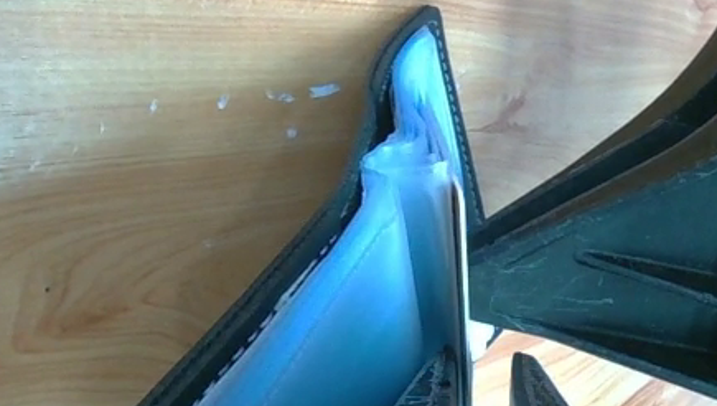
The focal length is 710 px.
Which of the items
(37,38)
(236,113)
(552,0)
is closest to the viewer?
(37,38)

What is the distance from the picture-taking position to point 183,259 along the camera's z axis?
14.9cm

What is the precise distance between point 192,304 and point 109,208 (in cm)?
2.5

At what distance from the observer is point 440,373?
125 mm

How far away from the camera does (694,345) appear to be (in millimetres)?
167

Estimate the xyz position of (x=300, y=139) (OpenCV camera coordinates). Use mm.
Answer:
(-12, -14, 167)

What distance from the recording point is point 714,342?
165mm

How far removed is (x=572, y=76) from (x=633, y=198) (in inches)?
4.00

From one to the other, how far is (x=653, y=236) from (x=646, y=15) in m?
0.154

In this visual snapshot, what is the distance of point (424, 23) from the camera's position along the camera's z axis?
0.183 metres

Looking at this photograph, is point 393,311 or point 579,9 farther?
point 579,9

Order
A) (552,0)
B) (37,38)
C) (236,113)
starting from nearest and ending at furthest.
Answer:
1. (37,38)
2. (236,113)
3. (552,0)

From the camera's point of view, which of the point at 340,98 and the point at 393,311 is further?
the point at 340,98

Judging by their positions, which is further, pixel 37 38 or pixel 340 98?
pixel 340 98

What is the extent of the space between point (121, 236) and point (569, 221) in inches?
3.70

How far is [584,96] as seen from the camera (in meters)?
0.252

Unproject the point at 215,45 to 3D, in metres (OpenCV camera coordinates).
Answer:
(-0.027, -0.030, 0.150)

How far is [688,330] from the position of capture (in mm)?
166

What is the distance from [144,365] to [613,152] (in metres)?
0.120

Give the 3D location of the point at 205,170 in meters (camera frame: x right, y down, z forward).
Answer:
(-0.030, -0.006, 0.151)

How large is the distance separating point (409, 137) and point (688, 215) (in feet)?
0.218

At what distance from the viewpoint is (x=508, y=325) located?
17.4 centimetres

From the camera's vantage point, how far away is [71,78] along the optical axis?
0.133 meters
